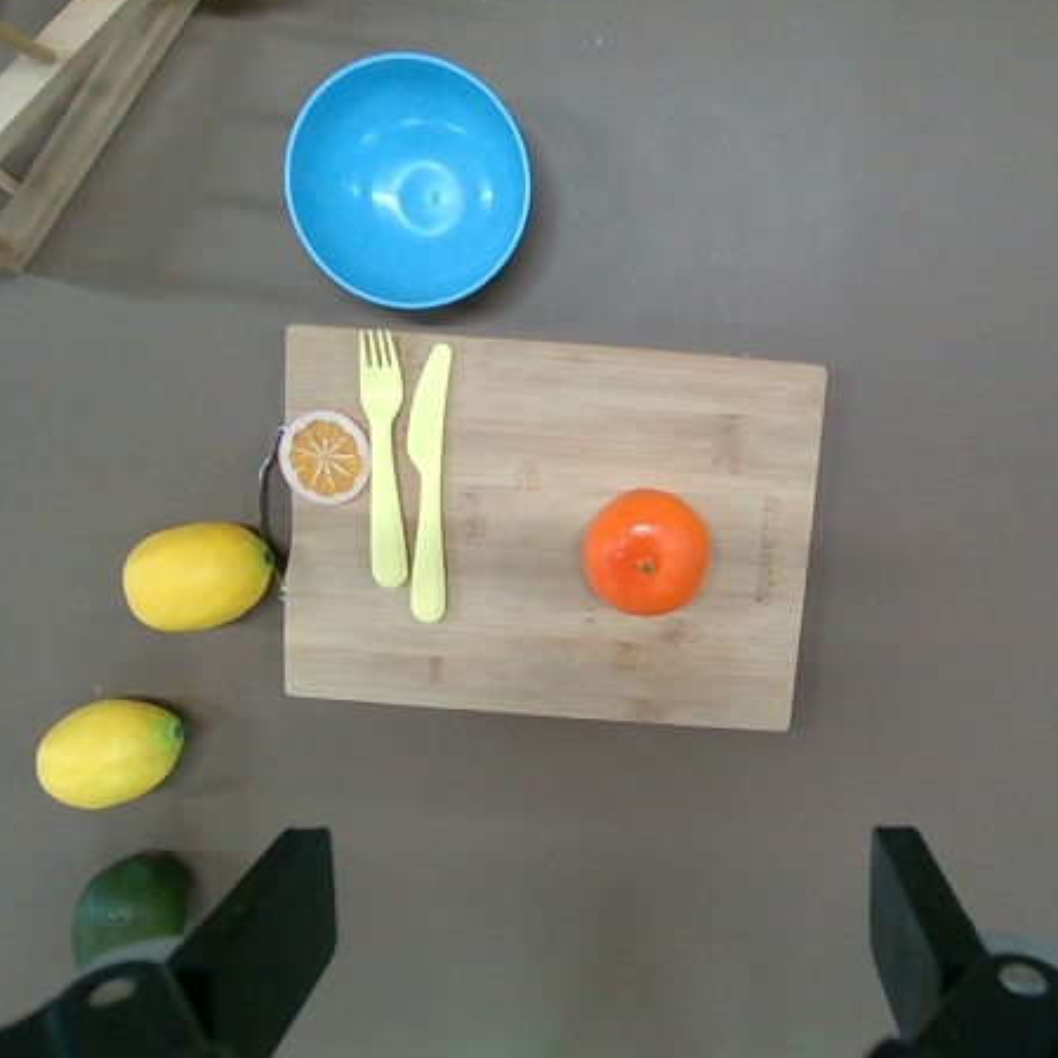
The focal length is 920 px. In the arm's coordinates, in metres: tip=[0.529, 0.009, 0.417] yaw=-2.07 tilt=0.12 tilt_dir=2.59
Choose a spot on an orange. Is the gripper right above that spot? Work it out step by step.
Orange: pixel (646, 545)
Spot straight below the gripper: (649, 468)
Offset right in the image ~ -0.001 m
Offset up in the image ~ -0.036 m
Image right, in the arm's axes = (cos(yaw), sin(yaw)) = (cos(-2.07), sin(-2.07)) = (-0.479, -0.878)
Image up, in the arm's axes = (-sin(yaw), cos(yaw)) = (0.878, -0.479)
Move = offset right * image right + offset up * image up = -0.001 * (-0.479, -0.878) + (-0.036) * (0.878, -0.479) = (-0.031, 0.018) m
Target = tip + move = (0.529, 0.009) + (-0.031, 0.018) = (0.498, 0.027) m
Length of the move = sqrt((-0.031)**2 + 0.018**2) = 0.036 m
Lined up (within 0.02 m)? 0.036 >= 0.02, so no
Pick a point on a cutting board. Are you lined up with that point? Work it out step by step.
Cutting board: pixel (557, 427)
Spot straight below the gripper: (649, 468)
Offset right in the image ~ -0.056 m
Offset up in the image ~ 0.027 m
Image right, in the arm's axes = (cos(yaw), sin(yaw)) = (cos(-2.07), sin(-2.07)) = (-0.479, -0.878)
Image up, in the arm's axes = (-sin(yaw), cos(yaw)) = (0.878, -0.479)
Move = offset right * image right + offset up * image up = -0.056 * (-0.479, -0.878) + 0.027 * (0.878, -0.479) = (0.051, 0.036) m
Target = tip + move = (0.529, 0.009) + (0.051, 0.036) = (0.580, 0.045) m
Length of the move = sqrt(0.051**2 + 0.036**2) = 0.062 m
Lined up (within 0.02 m)? 0.062 >= 0.02, so no
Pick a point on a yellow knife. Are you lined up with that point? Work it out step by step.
Yellow knife: pixel (427, 415)
Spot straight below the gripper: (649, 468)
Offset right in the image ~ -0.135 m
Offset up in the image ~ 0.036 m
Image right, in the arm's axes = (cos(yaw), sin(yaw)) = (cos(-2.07), sin(-2.07)) = (-0.479, -0.878)
Image up, in the arm's axes = (-sin(yaw), cos(yaw)) = (0.878, -0.479)
Move = offset right * image right + offset up * image up = -0.135 * (-0.479, -0.878) + 0.036 * (0.878, -0.479) = (0.096, 0.101) m
Target = tip + move = (0.529, 0.009) + (0.096, 0.101) = (0.625, 0.110) m
Length of the move = sqrt(0.096**2 + 0.101**2) = 0.139 m
Lined up (within 0.02 m)? 0.139 >= 0.02, so no
